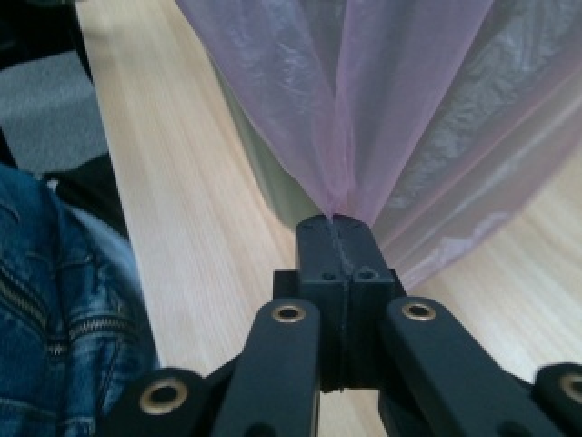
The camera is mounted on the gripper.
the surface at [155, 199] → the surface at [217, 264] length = 0.071 meters
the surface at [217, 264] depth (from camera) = 0.237 meters
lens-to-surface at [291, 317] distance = 0.072 meters
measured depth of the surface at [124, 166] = 0.289 meters
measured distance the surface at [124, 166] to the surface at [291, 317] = 0.255 meters
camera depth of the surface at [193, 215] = 0.259 meters
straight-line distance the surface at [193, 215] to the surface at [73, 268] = 0.094 meters
